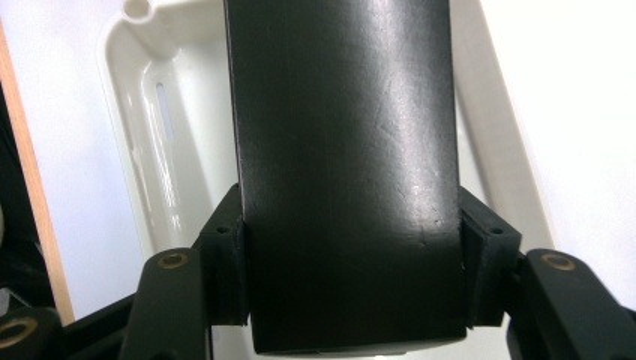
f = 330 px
- Roughly how far is the box at (345,164) from the tray at (149,128) in the actual scene? Answer in a sentence.
- The distance separating the box at (345,164) and the tray at (149,128) is roughly 14.8 centimeters.
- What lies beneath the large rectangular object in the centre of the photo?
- A white tray
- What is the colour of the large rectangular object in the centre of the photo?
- Black
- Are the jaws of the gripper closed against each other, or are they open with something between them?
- Open, with an object between them
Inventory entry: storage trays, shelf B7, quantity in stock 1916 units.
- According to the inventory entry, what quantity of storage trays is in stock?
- 1916 units
